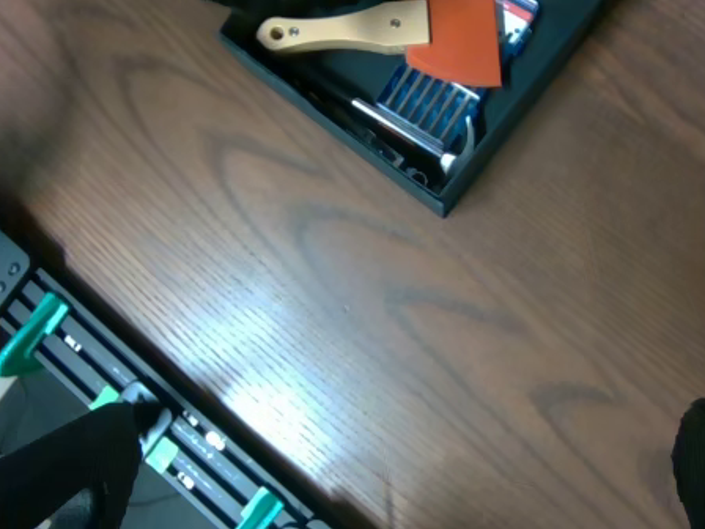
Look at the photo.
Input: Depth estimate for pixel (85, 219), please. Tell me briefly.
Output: Approximately 45.2 cm.
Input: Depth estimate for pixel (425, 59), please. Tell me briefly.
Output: Approximately 37.2 cm.
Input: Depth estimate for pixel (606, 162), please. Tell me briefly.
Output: Approximately 38.1 cm.
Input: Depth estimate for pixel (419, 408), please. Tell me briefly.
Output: Approximately 39.8 cm.
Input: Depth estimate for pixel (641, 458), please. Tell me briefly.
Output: Approximately 36.8 cm.
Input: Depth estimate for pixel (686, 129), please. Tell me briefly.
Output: Approximately 37.2 cm.
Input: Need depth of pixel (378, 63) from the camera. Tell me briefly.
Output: Approximately 40.7 cm.
